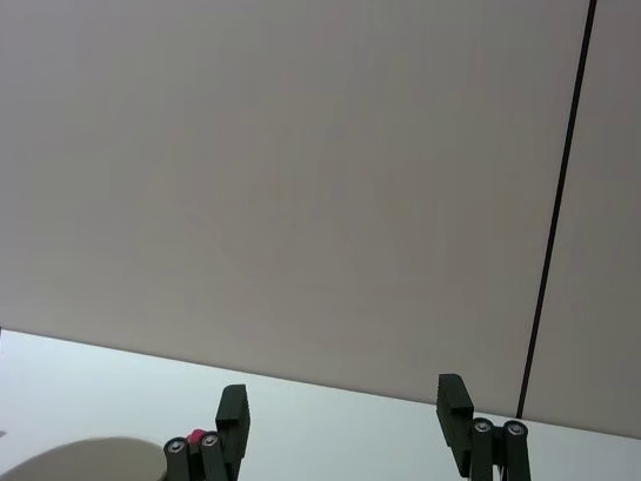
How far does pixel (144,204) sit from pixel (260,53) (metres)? 0.197
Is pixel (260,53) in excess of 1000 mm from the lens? No.
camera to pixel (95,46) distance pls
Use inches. 16.8
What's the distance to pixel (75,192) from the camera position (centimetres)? 49.1
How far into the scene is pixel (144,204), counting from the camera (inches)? 18.9
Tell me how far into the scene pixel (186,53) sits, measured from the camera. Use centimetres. 41.4
